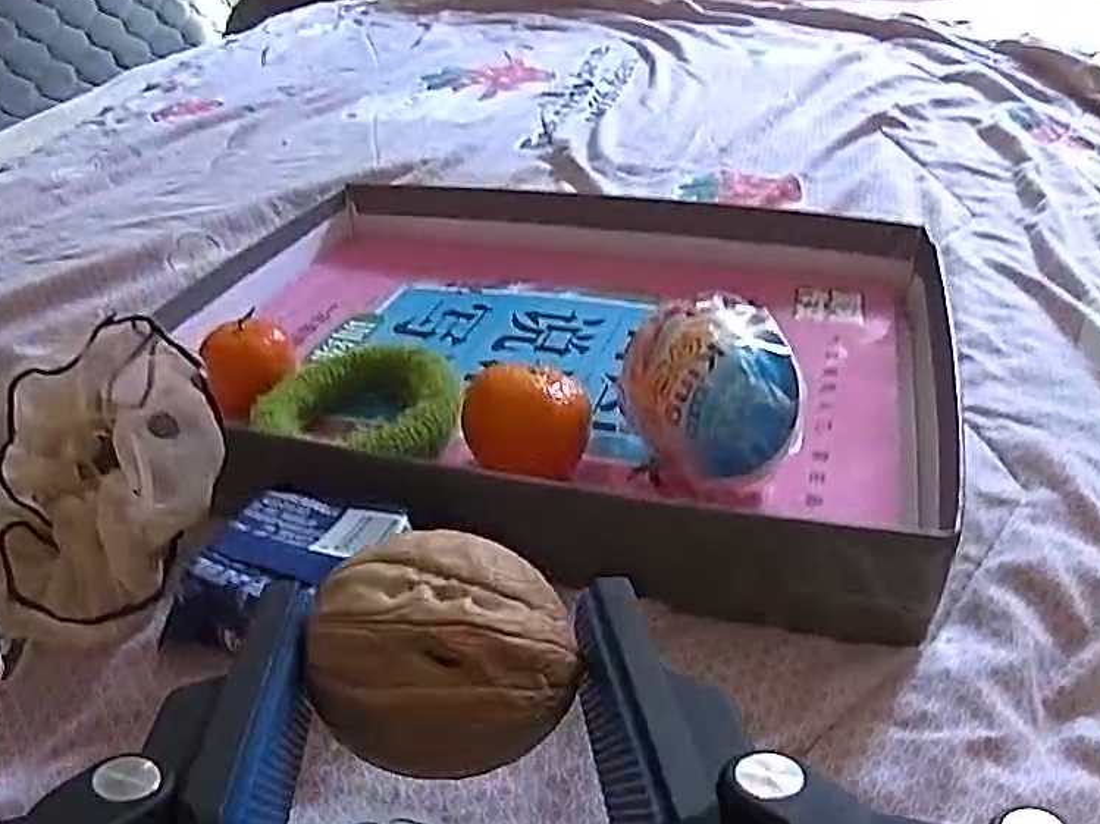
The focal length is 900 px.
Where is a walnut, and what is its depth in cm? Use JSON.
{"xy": [439, 648], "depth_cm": 10.0}
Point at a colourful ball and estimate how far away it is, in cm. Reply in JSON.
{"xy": [708, 370], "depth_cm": 24.4}
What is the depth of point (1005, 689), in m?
0.19
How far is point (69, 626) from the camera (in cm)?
21.6
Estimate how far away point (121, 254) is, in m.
0.46
